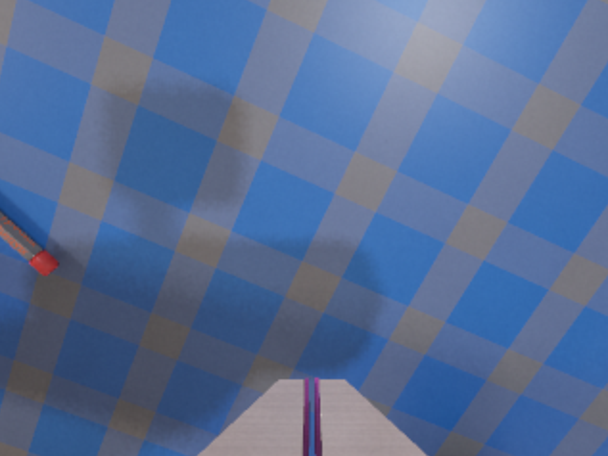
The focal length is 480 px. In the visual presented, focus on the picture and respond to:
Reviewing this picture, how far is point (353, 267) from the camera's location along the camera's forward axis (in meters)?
0.226

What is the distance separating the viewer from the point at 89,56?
201 millimetres

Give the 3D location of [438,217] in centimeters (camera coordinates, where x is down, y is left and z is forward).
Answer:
(-0.5, -6.1, 21.7)

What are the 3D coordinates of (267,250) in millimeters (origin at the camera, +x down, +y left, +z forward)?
(10, 17, 225)

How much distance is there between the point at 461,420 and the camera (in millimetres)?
251

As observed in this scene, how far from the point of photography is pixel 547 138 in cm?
20.5

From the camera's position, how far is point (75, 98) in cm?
20.6

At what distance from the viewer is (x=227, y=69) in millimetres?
201

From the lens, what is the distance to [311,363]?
24.3 centimetres

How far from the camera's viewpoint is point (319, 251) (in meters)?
0.224

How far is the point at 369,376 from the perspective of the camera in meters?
0.244

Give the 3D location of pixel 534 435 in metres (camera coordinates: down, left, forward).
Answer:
(0.111, -0.123, 0.252)
